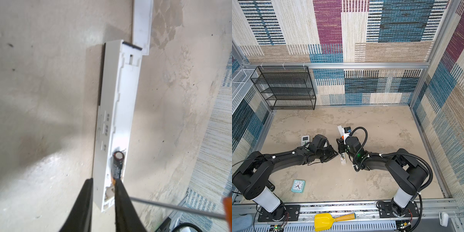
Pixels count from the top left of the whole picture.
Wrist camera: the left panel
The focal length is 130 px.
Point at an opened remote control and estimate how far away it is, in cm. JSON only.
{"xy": [124, 96], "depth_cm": 11.0}
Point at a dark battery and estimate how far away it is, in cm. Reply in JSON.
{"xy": [118, 165], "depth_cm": 12.2}
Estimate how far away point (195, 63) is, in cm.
26.8
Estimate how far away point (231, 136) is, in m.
0.49
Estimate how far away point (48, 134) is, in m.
0.10
